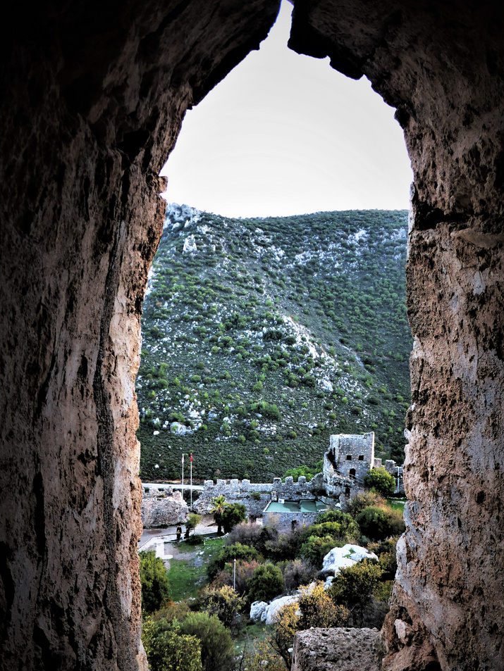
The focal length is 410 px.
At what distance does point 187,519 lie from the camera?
24057 millimetres

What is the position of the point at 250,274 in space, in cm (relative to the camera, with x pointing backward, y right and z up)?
(-5073, -15, 735)

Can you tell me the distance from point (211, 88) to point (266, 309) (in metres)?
40.8

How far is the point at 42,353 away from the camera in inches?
93.2

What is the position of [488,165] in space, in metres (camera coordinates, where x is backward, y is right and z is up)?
(-2.94, 1.67, 1.20)

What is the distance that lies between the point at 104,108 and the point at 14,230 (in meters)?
1.32

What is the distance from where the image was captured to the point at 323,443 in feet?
107

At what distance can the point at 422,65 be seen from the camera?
3468 millimetres

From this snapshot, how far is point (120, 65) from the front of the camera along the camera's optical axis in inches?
108

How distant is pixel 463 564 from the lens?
3287mm

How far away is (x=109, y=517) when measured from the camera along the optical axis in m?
3.46

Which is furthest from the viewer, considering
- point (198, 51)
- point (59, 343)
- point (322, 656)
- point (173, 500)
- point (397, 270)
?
point (397, 270)

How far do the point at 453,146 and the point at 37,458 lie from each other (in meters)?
3.76

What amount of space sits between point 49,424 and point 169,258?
50109 mm

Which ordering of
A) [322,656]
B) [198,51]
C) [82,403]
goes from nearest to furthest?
[82,403], [198,51], [322,656]

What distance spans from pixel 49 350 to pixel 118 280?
133 centimetres

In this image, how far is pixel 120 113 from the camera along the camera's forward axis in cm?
307

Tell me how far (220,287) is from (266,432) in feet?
66.7

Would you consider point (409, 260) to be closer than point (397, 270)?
Yes

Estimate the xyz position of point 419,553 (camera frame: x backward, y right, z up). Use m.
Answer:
(-3.93, 1.65, -2.14)

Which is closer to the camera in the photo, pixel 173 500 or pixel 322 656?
pixel 322 656

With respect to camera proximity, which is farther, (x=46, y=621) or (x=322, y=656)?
(x=322, y=656)

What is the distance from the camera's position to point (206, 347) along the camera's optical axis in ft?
131
